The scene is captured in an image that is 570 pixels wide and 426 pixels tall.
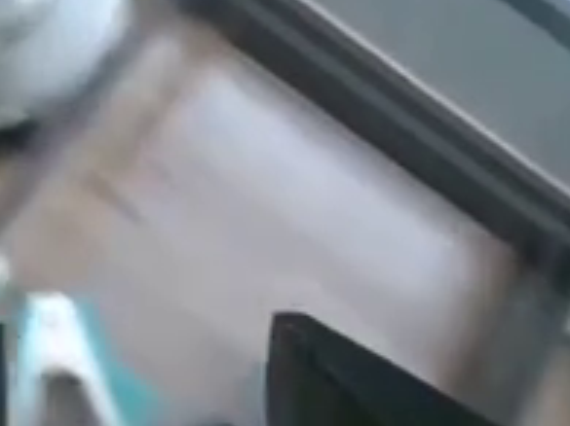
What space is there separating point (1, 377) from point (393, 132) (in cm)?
29.3

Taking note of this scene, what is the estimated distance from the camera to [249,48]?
0.362 metres

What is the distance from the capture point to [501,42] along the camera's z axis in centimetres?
33.3

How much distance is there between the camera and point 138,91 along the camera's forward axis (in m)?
0.339

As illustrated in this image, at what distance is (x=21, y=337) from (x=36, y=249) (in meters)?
0.034

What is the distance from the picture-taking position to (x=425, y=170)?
0.373m

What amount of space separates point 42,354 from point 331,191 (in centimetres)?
12.9

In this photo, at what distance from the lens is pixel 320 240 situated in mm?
349

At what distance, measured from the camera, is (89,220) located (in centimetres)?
31.5

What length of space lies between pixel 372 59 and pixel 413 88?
18 mm

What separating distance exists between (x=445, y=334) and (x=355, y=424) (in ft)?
0.910

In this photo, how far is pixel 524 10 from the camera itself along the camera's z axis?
0.310 meters

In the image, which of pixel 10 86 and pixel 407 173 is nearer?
pixel 10 86

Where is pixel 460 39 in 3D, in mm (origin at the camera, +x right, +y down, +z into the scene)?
(56, -59, 341)

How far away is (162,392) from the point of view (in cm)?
30.4

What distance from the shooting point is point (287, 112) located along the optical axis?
1.188 ft

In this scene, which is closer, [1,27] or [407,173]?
[1,27]

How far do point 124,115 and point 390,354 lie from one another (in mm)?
124

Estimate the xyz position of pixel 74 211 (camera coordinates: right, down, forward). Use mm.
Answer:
(-71, 0, 314)

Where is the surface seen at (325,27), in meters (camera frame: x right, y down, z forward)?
(0.013, -0.069, 0.362)
